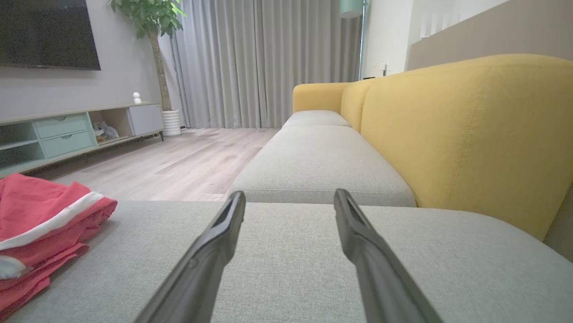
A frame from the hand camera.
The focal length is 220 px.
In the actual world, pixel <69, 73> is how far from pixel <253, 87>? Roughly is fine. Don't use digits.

Two hundred twenty-one centimetres.

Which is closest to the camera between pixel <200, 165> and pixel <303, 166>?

Pixel <303, 166>.

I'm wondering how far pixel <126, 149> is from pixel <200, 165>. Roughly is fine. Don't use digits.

One hundred thirty centimetres.

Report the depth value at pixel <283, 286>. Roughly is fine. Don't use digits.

Twenty-seven centimetres.

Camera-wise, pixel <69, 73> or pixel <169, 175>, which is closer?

Pixel <169, 175>.

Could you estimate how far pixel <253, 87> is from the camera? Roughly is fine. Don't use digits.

Three hundred fifty-three centimetres.

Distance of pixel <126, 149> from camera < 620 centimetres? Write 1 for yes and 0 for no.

1

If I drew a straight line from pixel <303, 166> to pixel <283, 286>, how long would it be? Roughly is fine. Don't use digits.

Fifty centimetres.

